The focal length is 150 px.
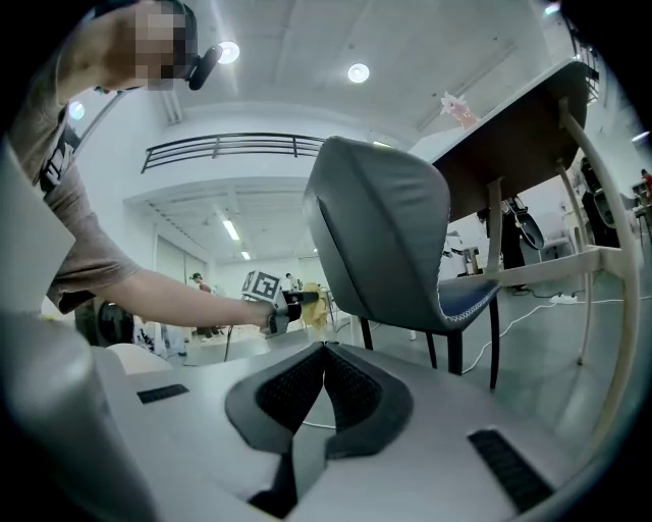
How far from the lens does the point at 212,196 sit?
8.492 ft

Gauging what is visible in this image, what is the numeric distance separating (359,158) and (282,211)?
13.129 ft

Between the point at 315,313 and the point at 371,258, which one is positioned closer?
the point at 371,258

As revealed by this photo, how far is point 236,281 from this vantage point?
6.515 meters

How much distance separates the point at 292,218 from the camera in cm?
436.1

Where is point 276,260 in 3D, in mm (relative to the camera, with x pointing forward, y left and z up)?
(7217, 2362, 192)

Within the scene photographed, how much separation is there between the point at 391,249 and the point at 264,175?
2652mm

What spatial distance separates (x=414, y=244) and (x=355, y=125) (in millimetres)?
5576

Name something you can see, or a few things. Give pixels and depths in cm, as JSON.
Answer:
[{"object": "dark grey chair", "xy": [379, 229], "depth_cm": 23.7}]

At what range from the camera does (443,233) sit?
0.183 m

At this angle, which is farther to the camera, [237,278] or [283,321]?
[237,278]

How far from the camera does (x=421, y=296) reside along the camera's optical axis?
0.201 metres

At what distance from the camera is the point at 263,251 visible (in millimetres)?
6646

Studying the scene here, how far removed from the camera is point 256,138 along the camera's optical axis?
8.045ft

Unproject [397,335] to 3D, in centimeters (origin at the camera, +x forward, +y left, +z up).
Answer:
(115.7, -60.6, -60.0)

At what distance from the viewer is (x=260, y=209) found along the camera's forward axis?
3.545 meters

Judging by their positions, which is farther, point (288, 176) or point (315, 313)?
point (288, 176)

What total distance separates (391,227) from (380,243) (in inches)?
1.43
